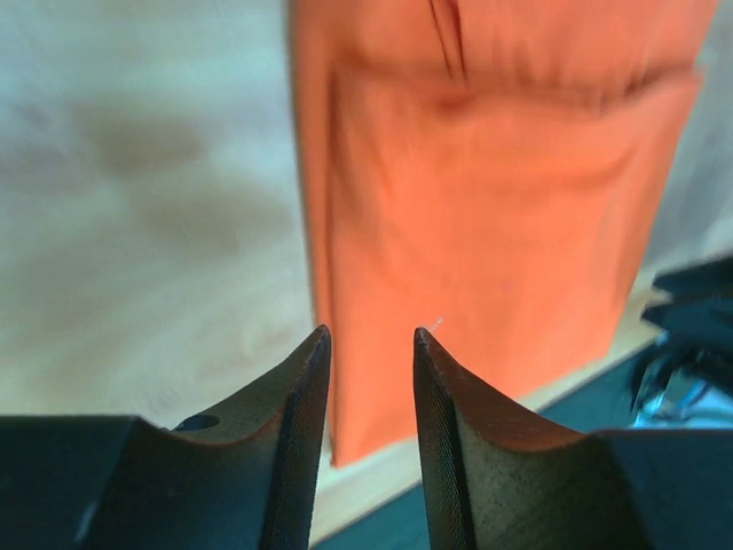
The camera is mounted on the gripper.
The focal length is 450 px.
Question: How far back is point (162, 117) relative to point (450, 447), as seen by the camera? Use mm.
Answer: 61

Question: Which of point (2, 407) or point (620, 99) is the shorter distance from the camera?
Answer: point (2, 407)

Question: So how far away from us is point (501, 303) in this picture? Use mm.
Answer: 256

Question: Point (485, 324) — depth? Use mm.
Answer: 258

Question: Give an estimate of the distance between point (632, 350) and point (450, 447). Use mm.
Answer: 378

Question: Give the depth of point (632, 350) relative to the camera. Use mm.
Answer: 387

